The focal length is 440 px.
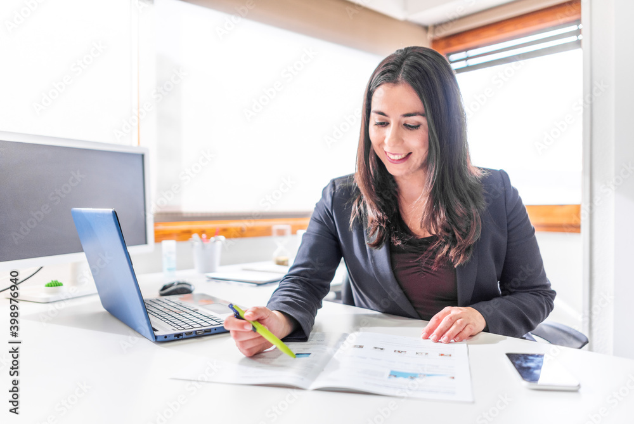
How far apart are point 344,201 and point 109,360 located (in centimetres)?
77

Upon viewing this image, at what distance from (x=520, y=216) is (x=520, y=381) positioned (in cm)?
67

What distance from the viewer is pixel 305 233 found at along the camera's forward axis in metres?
1.32

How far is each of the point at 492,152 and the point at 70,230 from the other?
229 centimetres

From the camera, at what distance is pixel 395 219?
1294 millimetres

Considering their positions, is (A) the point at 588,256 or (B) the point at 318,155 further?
(B) the point at 318,155

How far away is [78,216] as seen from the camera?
985 millimetres

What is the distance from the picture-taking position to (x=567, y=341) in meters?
1.12

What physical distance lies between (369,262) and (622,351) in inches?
55.6

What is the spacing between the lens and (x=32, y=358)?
0.82 m

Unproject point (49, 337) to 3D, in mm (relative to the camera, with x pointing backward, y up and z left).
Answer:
(-954, -274, 587)

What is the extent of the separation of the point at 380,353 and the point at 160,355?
415mm

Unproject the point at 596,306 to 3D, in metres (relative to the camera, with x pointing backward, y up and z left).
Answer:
(-1.99, -0.43, -1.28)

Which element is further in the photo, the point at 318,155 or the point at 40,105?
the point at 318,155

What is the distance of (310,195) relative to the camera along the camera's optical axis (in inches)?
101

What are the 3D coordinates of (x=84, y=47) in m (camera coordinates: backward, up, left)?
(-1.72, 0.65, 0.92)

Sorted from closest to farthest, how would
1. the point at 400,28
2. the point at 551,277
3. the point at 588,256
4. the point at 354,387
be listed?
1. the point at 354,387
2. the point at 588,256
3. the point at 551,277
4. the point at 400,28

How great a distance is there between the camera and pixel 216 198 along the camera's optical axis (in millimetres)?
2131

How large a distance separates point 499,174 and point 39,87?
64.5 inches

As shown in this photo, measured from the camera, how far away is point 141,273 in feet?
6.01

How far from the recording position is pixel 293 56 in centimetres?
243

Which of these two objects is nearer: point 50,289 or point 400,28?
point 50,289

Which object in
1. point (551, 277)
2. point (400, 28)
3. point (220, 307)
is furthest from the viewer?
point (400, 28)
